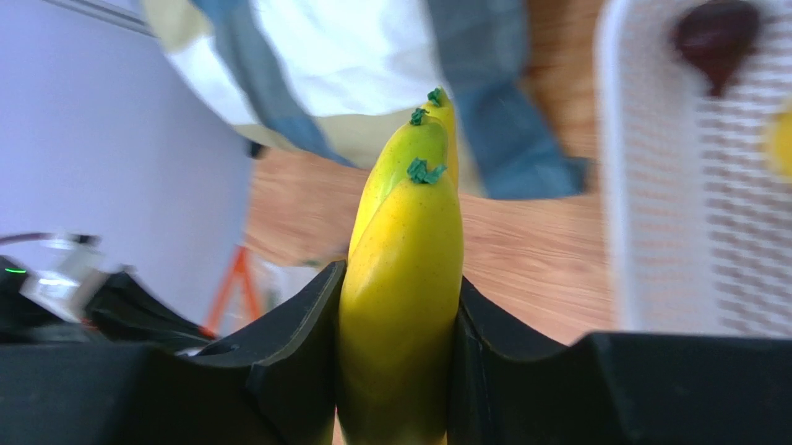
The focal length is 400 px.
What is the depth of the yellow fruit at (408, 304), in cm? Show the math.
True span ≈ 2.8 cm
Edges: (340, 297), (457, 310)
Apparent span = √((457 − 340)² + (310 − 297)²) = 118 px
Distance from the camera = focal length × true span ÷ apparent span = 400 × 2.8 ÷ 118 = 9.5 cm
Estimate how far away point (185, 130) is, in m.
0.920
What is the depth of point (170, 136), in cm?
90.5
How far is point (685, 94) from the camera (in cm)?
29.9
